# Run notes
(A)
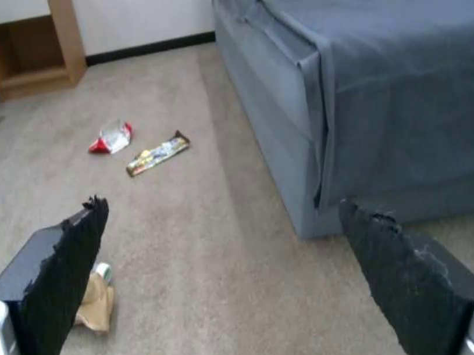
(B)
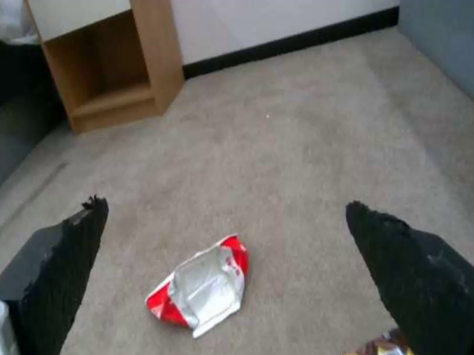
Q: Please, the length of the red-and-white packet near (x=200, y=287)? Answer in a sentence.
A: That's around 13.7 centimetres.
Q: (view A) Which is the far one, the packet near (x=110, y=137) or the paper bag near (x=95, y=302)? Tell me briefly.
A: The packet, I'd say.
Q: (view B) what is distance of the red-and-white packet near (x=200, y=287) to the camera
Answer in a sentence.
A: Its depth is about 38.4 centimetres.
